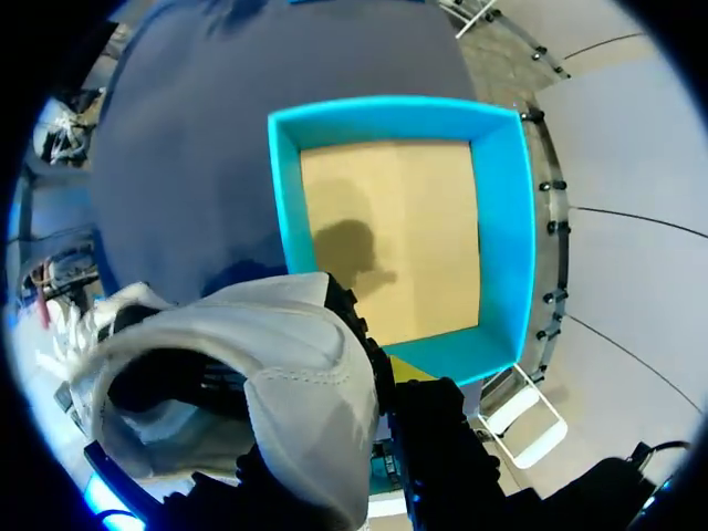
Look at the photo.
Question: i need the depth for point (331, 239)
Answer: 35.6 centimeters

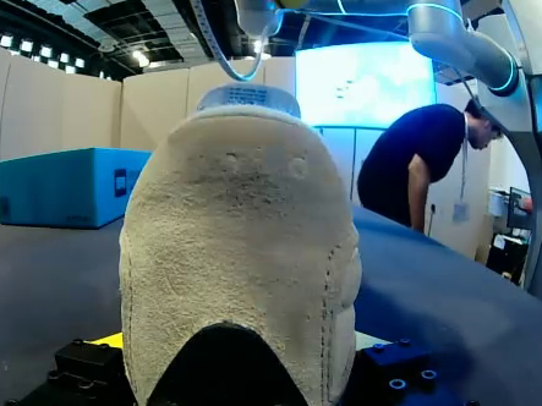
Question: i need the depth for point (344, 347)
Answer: 7.5 centimeters

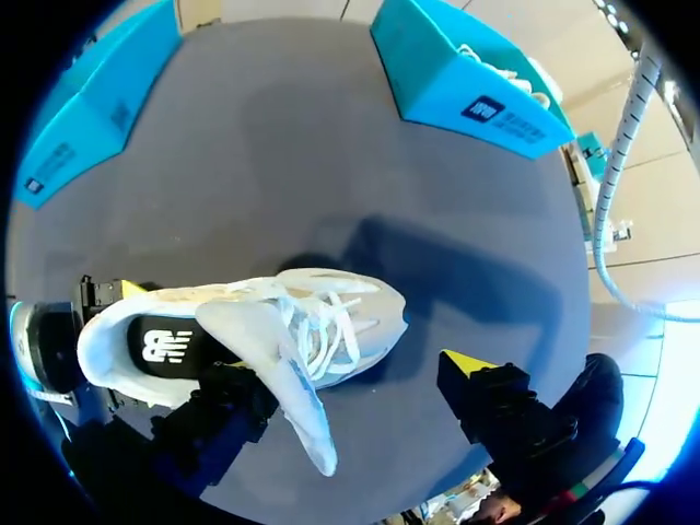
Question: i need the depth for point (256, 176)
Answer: 21.1 centimeters

